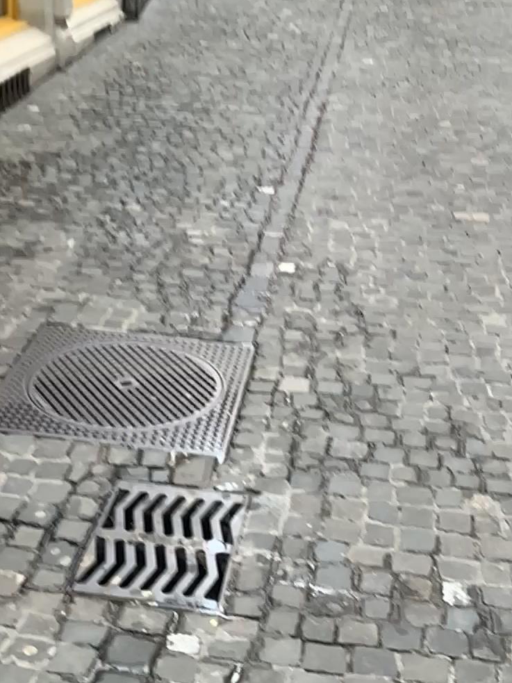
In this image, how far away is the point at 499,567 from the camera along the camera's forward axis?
2.92 m

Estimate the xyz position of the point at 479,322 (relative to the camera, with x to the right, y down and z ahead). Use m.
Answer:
(0.88, -0.08, 4.37)

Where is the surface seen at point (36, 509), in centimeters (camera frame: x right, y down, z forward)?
(-61, 46, 310)

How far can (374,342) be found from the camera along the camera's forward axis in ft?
13.7

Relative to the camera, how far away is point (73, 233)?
4.90 meters

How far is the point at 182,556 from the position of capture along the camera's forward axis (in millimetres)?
2930

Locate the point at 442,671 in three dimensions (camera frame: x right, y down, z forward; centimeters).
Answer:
(42, 74, 255)

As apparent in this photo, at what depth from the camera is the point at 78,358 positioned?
3961 millimetres

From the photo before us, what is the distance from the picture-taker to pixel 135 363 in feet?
13.0

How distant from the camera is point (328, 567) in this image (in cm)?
291

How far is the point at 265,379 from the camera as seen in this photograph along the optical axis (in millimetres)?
3901

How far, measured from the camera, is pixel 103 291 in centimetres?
448
